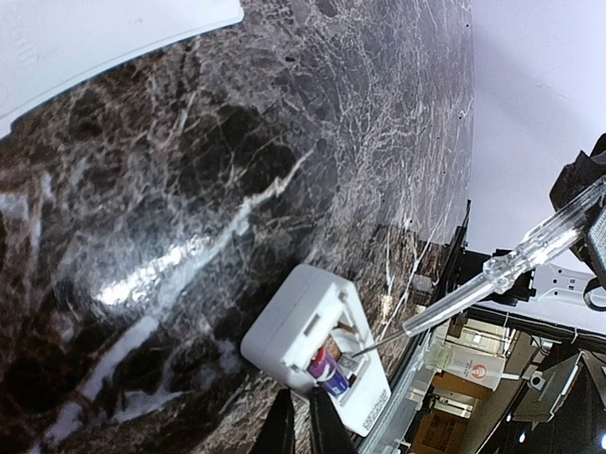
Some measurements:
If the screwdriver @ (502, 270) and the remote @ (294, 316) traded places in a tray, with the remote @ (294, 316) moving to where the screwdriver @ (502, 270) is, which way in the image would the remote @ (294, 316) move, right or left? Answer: Right
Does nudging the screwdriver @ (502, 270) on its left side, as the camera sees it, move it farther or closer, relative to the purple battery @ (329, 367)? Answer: Farther
